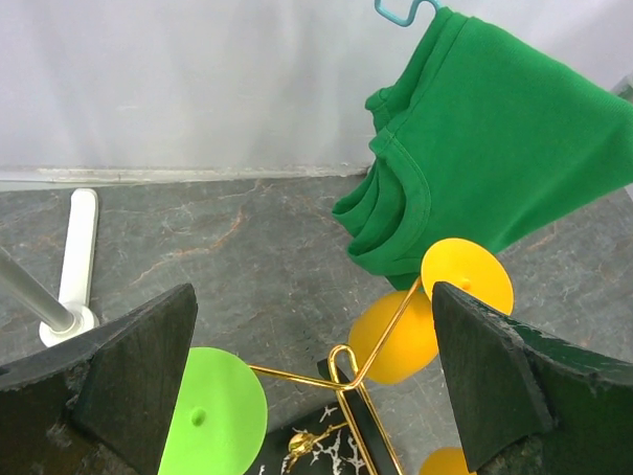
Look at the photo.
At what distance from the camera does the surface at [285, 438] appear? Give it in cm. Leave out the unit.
46.6
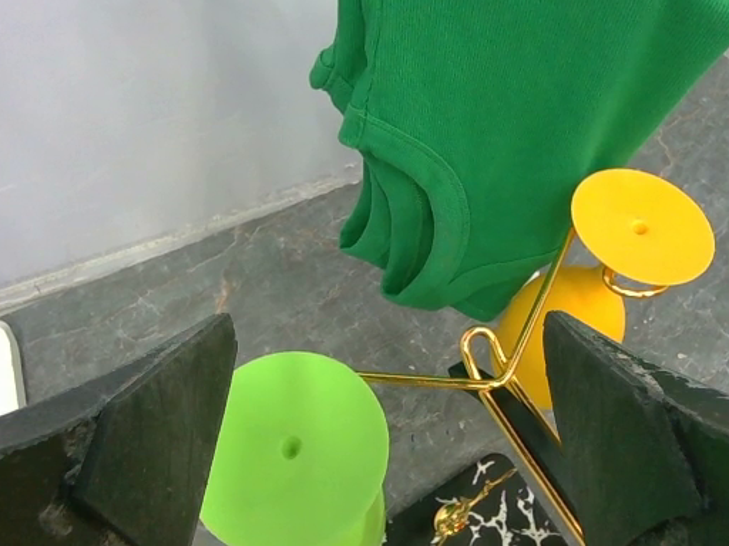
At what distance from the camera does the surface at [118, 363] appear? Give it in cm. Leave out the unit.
53.1
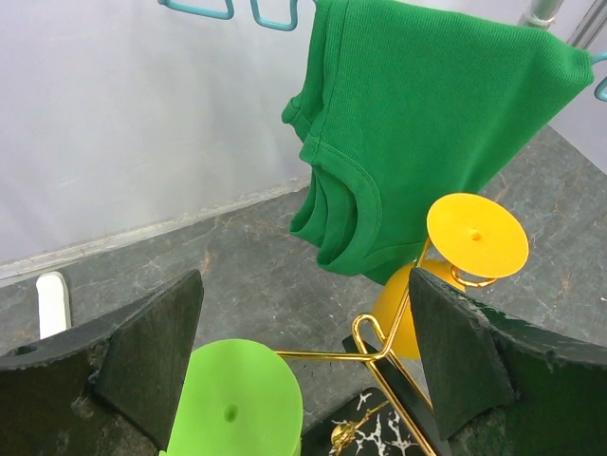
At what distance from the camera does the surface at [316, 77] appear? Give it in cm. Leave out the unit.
26.2
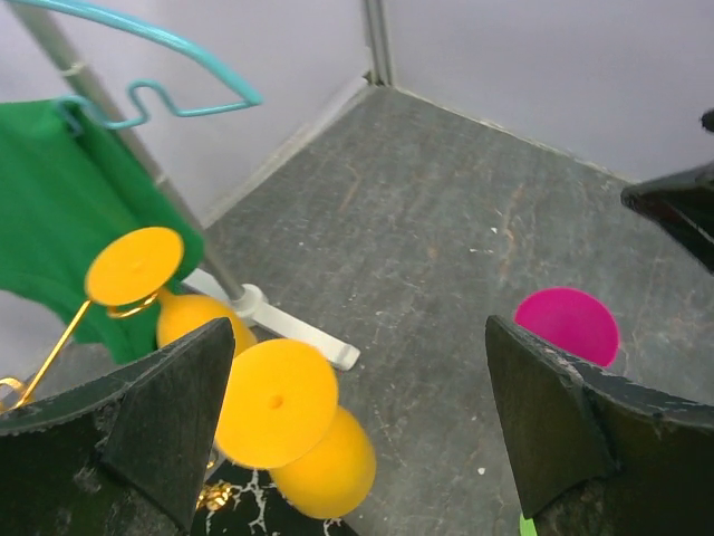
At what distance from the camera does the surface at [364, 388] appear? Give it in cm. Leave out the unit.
53.2
